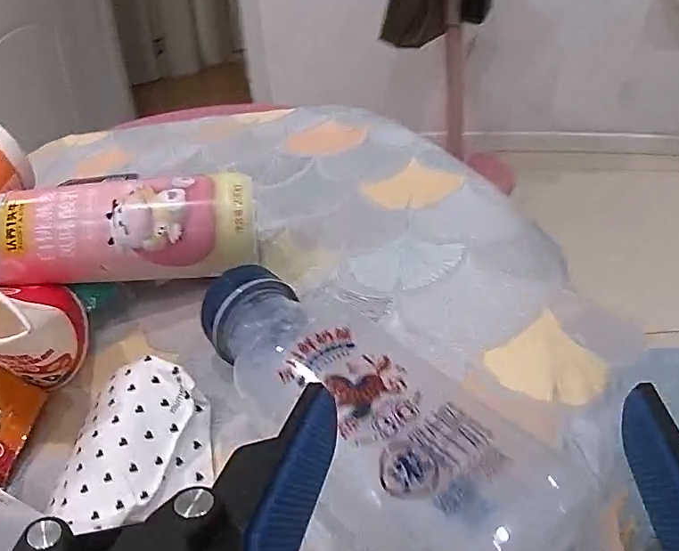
Operator: How far off is the spot at x=421, y=392 from whoever took this picture? No need to be exact. Use a full sentence.
Robot: The distance between the camera and the spot at x=421, y=392 comes out to 15 centimetres.
Operator: If you measured straight from the spot at x=257, y=60 to the spot at x=511, y=214 with a ruler, what would you get? No need to be exact. Use a full sentence.
Robot: The distance from the spot at x=257, y=60 to the spot at x=511, y=214 is 175 centimetres.
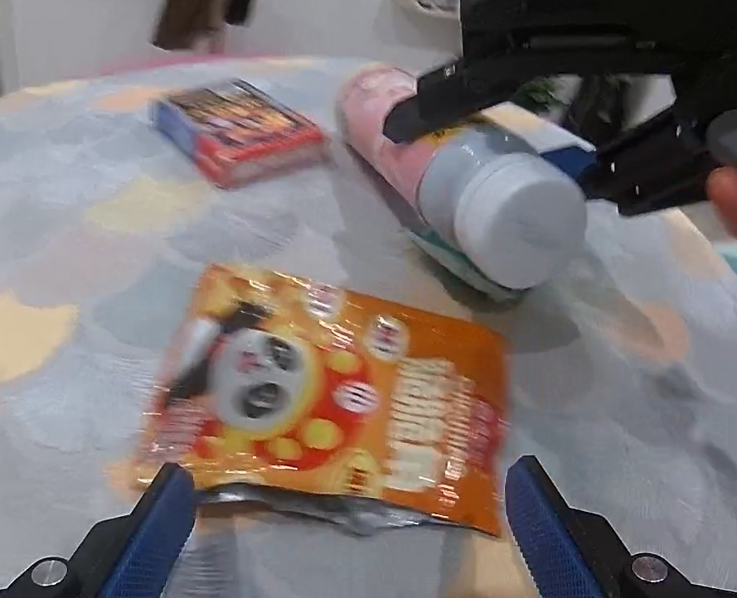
Operator: How far off is the spot at x=441, y=197 from whoever took this picture? No need to be exact. Use a full sentence.
Robot: The distance between the camera and the spot at x=441, y=197 comes out to 16 centimetres.
Operator: If you measured straight from the spot at x=79, y=401 to the spot at x=176, y=423 with a ruler, what would you get? No need to be exact. Use a full sentence.
Robot: The distance from the spot at x=79, y=401 to the spot at x=176, y=423 is 4 centimetres.
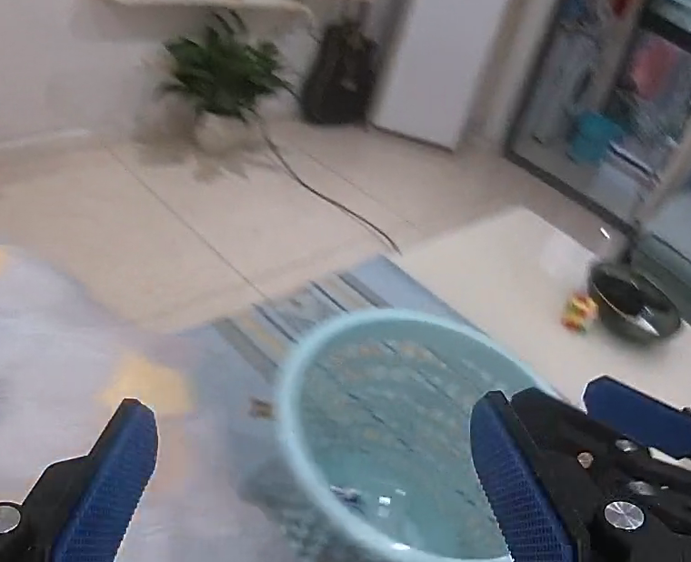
Operator: How far off is the spot at x=450, y=525 from whoever took this picture? No need to be exact. Use a full sentence.
Robot: The distance between the camera and the spot at x=450, y=525 comes out to 56 centimetres.
Operator: If you measured straight from the spot at x=314, y=286 to the spot at x=313, y=350 with a ruler, what would you get? No need to be exact. Use a full sentence.
Robot: The distance from the spot at x=314, y=286 to the spot at x=313, y=350 is 49 centimetres.
